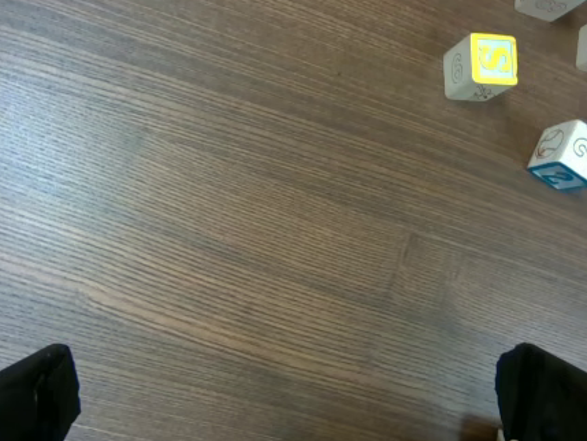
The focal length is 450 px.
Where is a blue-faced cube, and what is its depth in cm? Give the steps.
Location: (571, 156)
Endpoints: (557, 188), (585, 124)
Size in pixels = √((585 - 557)² + (188 - 124)²) = 70 px
Actual size ≈ 4.2 cm
Depth = focal length × actual size / size in pixels = 450 × 4.2 / 70 = 27.0 cm
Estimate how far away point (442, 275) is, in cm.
27.0
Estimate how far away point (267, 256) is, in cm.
25.1
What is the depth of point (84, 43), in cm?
24.2
